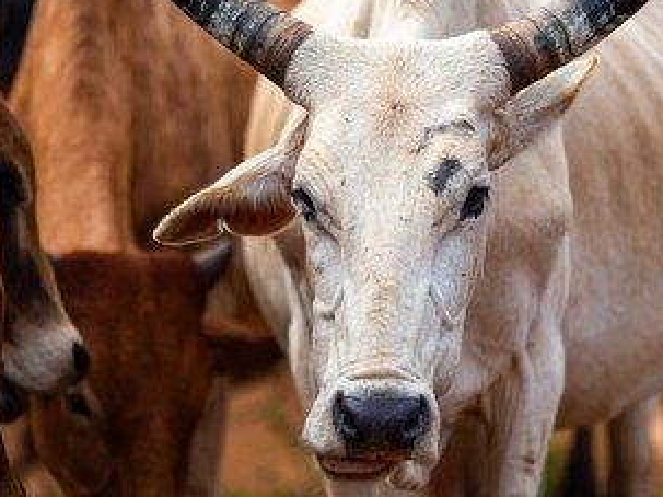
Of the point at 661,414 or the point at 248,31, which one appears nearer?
the point at 248,31

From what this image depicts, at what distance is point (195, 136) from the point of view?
11.9 m

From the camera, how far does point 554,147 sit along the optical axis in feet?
30.3

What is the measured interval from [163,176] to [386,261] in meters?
3.98

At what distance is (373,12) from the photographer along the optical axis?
31.0 ft

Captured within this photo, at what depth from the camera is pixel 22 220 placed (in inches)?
379

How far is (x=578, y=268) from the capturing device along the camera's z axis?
32.7 ft

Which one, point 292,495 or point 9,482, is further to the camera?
point 292,495

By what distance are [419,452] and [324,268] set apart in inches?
19.7

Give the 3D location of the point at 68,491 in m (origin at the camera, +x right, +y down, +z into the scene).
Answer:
(-0.61, 0.56, 10.52)

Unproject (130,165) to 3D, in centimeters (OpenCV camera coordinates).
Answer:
(-51, -21, 1148)

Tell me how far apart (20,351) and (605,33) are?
1.65 meters

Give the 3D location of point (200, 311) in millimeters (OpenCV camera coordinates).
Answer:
(-305, 148, 10594)

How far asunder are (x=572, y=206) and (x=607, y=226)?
73 cm

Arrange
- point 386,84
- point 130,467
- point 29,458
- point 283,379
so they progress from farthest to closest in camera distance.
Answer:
point 283,379 > point 29,458 > point 130,467 > point 386,84

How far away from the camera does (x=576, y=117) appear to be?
1008cm

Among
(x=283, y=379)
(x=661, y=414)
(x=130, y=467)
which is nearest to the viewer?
(x=130, y=467)

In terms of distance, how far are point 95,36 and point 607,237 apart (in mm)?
1906

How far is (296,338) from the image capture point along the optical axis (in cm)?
940

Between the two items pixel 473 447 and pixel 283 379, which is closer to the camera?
pixel 473 447

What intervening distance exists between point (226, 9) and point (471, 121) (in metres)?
0.65

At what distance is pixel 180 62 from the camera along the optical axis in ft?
39.5

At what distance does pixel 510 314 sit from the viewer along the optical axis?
911cm
